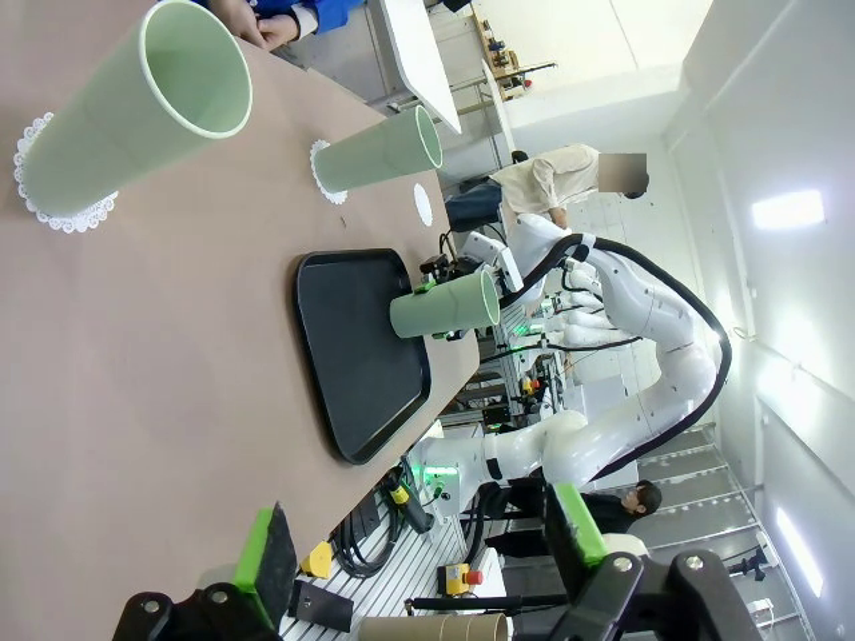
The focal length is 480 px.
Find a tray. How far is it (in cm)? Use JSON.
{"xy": [372, 374], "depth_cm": 66.8}
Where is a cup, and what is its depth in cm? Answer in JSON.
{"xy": [177, 83], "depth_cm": 24.4}
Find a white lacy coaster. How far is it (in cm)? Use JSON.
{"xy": [87, 219], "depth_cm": 28.2}
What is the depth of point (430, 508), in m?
1.035
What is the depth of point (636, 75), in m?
3.592
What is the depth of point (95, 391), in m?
0.273
